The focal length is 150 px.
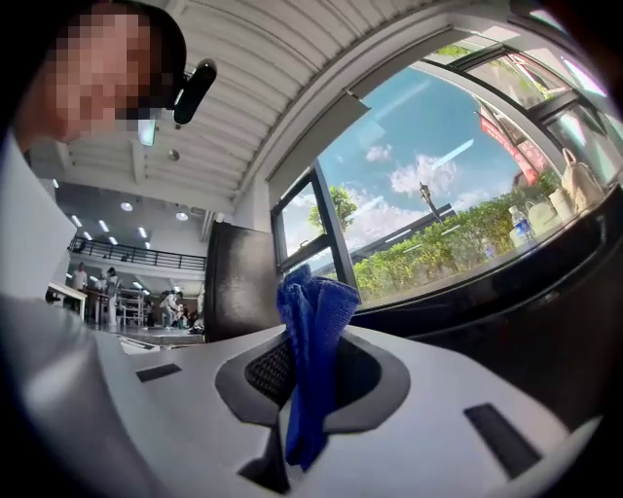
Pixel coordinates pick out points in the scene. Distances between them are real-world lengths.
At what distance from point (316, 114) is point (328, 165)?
2.566ft

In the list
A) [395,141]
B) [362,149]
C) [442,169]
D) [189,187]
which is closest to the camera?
[442,169]

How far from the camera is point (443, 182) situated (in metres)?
0.751

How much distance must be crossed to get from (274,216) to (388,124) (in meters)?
1.794

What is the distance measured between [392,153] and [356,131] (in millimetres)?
606

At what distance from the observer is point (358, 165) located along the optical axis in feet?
4.106

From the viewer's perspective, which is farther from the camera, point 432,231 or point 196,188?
point 196,188

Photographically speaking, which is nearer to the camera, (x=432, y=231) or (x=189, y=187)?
(x=432, y=231)

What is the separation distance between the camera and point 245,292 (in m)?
0.761

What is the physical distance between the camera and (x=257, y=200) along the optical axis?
6.614ft

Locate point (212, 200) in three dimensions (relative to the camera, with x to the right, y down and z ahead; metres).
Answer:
(-2.134, -1.027, 2.609)

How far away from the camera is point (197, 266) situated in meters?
6.427

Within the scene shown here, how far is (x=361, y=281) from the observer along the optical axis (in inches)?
41.36

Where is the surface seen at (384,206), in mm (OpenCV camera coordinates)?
(523, -329, 1027)

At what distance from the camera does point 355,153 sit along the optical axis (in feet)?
4.249

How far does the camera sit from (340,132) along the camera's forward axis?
1.194 meters

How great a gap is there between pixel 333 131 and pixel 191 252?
27.943ft
